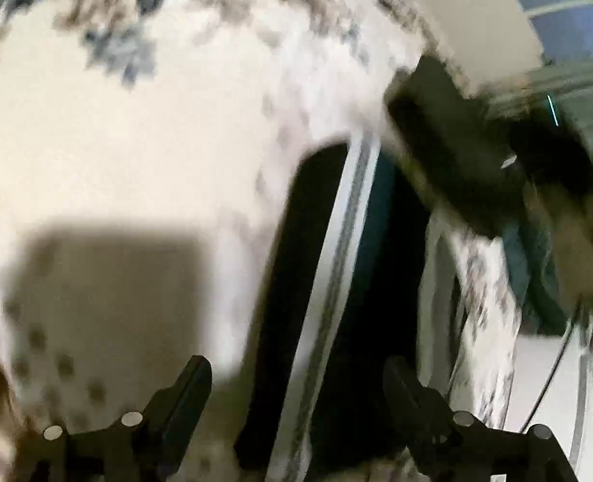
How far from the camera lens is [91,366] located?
10.9 centimetres

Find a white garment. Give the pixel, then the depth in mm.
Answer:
[110,155], 136 mm

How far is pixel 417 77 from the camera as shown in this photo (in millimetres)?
375

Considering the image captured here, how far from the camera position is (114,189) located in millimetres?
135

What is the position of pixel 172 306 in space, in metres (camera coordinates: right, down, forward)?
(-0.066, 0.033, 0.146)

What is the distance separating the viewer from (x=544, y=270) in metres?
0.70

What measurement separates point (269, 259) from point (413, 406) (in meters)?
0.14

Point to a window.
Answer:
[583,15]

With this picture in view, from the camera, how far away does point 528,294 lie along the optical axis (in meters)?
0.77

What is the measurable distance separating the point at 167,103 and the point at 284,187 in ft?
0.34

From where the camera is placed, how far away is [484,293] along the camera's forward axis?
22.25 inches

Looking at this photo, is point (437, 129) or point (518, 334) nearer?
point (437, 129)

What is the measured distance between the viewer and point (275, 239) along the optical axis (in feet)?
0.67

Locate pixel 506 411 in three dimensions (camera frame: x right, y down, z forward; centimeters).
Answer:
(70.6, 53.6, 67.7)

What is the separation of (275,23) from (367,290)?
28.8 cm

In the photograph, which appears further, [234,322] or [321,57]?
[321,57]

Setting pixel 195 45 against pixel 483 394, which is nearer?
pixel 195 45

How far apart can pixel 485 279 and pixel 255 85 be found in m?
0.63

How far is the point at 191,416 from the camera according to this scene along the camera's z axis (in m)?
0.08
